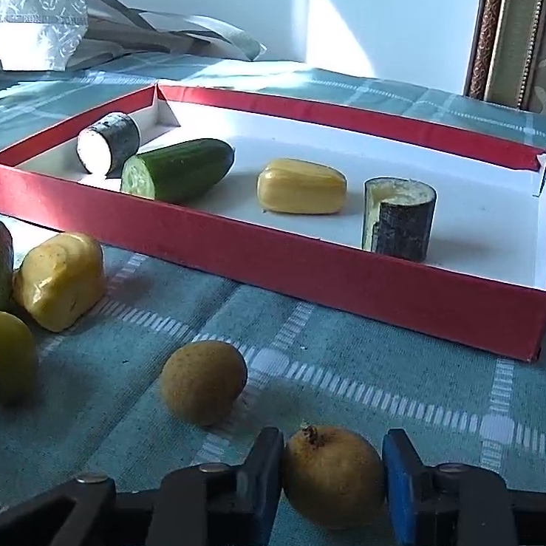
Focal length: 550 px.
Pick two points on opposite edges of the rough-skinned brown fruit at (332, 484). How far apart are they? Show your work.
Actual size ≈ 2.7 cm
Endpoints: (332, 425), (332, 530)
Apparent size = 530 - 425 = 105 px
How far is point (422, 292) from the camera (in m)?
0.220
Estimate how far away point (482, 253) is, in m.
0.292
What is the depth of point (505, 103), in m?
0.637
